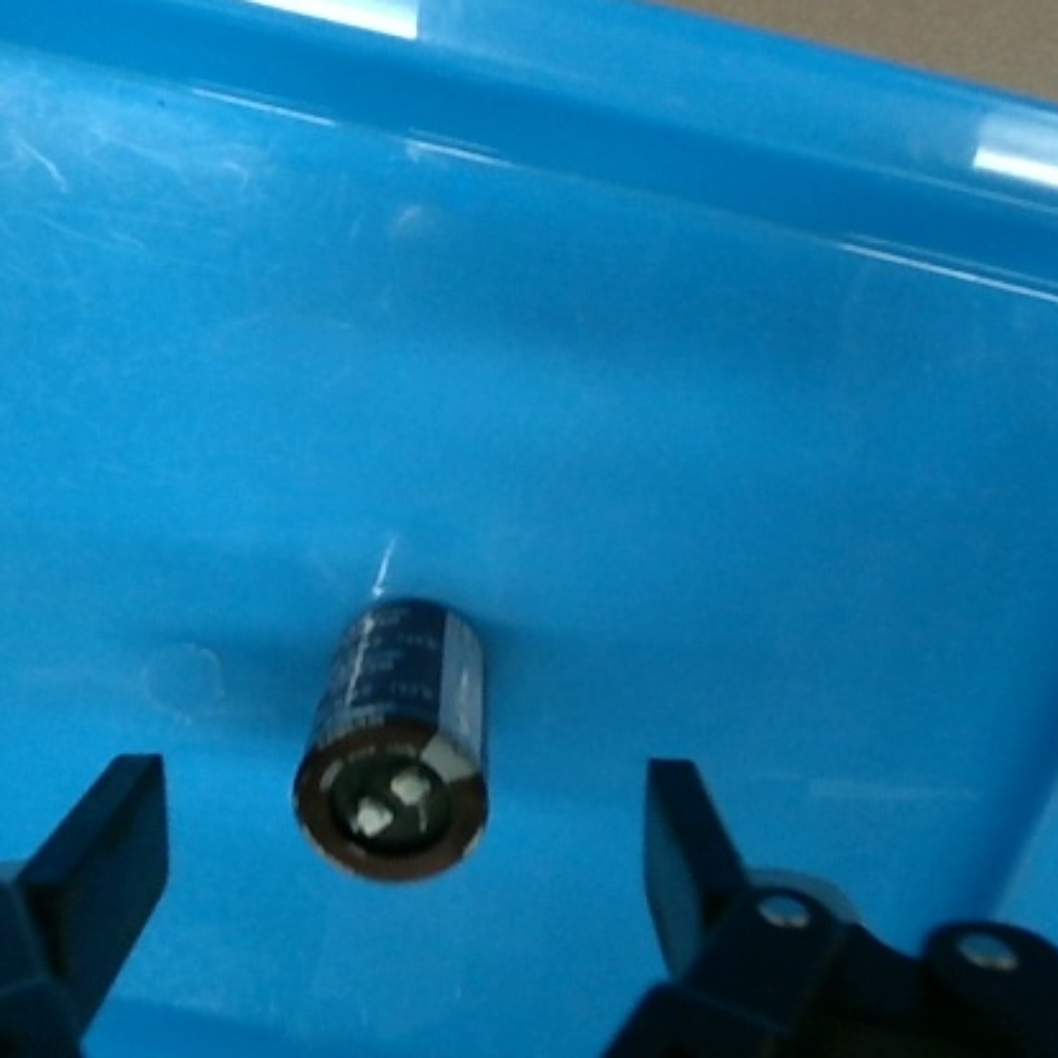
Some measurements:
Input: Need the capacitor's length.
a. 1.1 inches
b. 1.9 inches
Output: b.
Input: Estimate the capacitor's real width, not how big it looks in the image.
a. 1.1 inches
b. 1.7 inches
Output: a.
